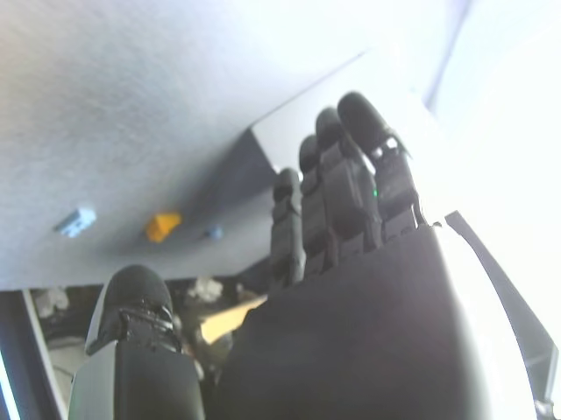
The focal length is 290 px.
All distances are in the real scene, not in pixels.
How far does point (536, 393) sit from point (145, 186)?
2.205 ft

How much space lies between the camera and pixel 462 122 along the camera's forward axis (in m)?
0.421

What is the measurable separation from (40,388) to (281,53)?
2.117 feet

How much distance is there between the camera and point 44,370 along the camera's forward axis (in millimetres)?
499

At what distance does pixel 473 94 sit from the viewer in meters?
0.371

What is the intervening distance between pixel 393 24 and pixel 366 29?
0.105 feet

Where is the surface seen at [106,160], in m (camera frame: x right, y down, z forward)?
(-0.157, -0.051, 0.233)

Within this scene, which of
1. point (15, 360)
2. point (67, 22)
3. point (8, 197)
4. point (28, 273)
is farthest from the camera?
point (15, 360)

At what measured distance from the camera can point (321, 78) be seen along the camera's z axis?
274 mm

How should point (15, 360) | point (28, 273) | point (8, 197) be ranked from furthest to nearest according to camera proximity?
1. point (15, 360)
2. point (28, 273)
3. point (8, 197)

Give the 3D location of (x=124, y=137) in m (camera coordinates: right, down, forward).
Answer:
(-0.135, -0.066, 0.221)

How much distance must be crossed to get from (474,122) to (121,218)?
18.46 inches

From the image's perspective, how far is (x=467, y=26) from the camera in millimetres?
313

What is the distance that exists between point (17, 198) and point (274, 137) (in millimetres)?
214

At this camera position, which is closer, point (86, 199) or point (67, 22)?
point (67, 22)

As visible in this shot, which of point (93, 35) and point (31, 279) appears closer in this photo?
point (93, 35)

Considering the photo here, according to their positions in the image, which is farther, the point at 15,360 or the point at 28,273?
the point at 15,360

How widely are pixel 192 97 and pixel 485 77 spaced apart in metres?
0.334

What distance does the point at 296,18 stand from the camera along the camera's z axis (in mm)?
204

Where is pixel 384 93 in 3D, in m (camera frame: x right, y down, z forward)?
(0.077, -0.119, 0.262)

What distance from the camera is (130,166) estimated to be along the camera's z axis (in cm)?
25.3

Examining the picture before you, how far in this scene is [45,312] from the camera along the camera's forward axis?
58.4 centimetres

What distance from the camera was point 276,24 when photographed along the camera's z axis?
200 millimetres
